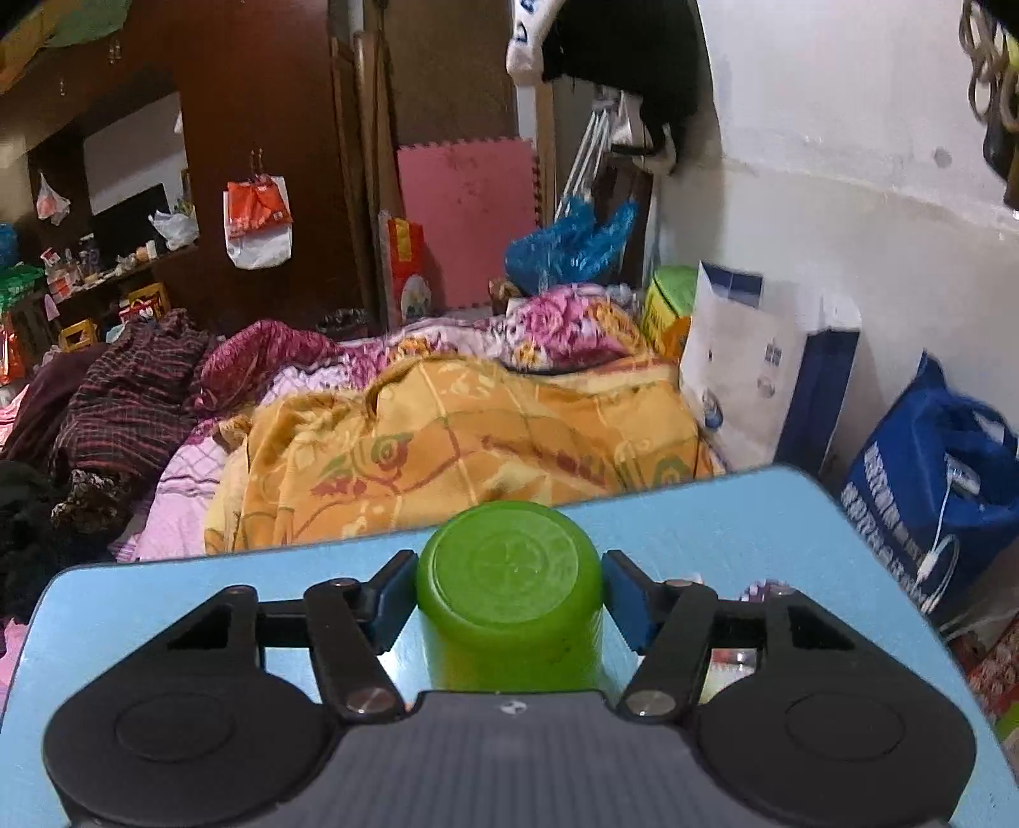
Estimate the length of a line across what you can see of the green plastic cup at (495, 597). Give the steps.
Physical size ≈ 5.2 cm
Edge pixels: (417, 597), (602, 597)
Size in the image = 602 - 417 = 185 px
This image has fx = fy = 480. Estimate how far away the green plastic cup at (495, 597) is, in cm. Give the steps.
Distance from the camera = focal length · physical size / size in the image = 480 · 5.2 / 185 = 13.5 cm
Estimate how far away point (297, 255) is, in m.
1.924
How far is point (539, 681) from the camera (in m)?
0.123
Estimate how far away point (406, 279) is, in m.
2.232
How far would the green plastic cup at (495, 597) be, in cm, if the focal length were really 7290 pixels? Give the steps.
Distance from the camera = focal length · physical size / size in the image = 7290 · 5.2 / 185 = 204.9 cm
